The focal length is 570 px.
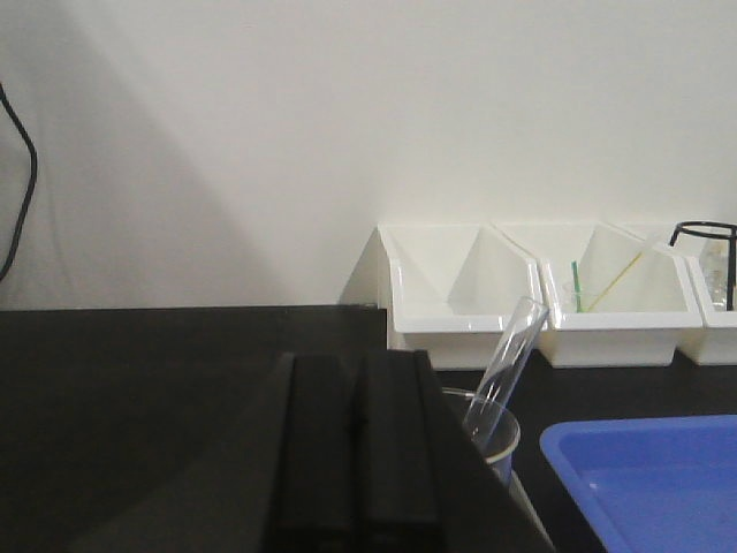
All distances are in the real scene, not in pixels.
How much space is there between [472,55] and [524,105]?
94 millimetres

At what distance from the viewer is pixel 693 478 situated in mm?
425

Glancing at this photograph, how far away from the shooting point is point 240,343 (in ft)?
2.143

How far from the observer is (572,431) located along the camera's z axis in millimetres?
431

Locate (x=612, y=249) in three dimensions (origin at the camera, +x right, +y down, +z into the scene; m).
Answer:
(0.329, -0.001, 0.732)

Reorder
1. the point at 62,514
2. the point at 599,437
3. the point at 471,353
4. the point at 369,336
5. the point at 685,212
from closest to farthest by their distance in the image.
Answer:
the point at 62,514 → the point at 599,437 → the point at 471,353 → the point at 369,336 → the point at 685,212

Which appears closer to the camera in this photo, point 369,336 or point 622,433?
point 622,433

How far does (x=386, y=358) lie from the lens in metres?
0.104

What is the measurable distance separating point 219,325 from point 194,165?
0.211 meters

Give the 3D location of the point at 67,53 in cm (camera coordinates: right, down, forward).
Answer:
(-35.1, -24.0, 69.7)

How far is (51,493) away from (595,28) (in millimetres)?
757

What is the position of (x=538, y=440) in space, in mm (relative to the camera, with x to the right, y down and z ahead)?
(152, 158, 474)

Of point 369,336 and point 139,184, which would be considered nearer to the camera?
point 369,336

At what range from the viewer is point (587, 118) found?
29.43 inches

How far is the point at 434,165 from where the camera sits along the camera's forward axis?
0.752 metres

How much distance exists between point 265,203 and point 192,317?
0.175m

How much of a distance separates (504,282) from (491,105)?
0.240 m

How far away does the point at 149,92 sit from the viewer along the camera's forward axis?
713mm

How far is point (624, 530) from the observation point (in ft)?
1.235

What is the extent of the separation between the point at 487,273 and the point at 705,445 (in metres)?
0.326

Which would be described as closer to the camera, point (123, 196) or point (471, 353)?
point (471, 353)

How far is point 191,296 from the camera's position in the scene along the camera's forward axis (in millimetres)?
783

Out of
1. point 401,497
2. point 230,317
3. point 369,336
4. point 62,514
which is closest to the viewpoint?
point 401,497
